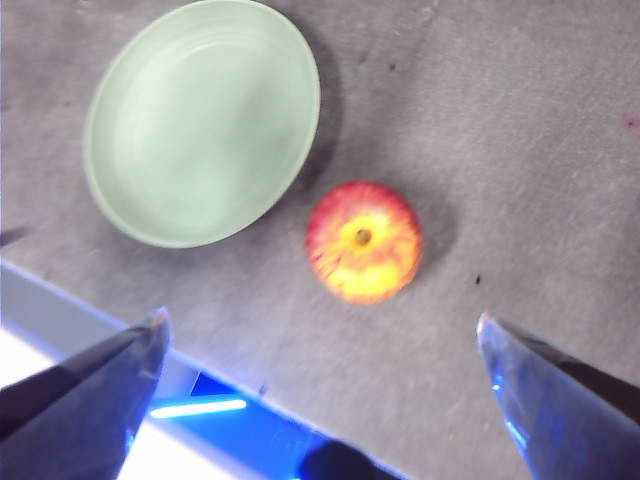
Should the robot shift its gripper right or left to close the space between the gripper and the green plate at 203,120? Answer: left
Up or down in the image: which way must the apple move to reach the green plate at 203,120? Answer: up
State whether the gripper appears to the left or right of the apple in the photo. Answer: left
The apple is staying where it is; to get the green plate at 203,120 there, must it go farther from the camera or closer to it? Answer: closer
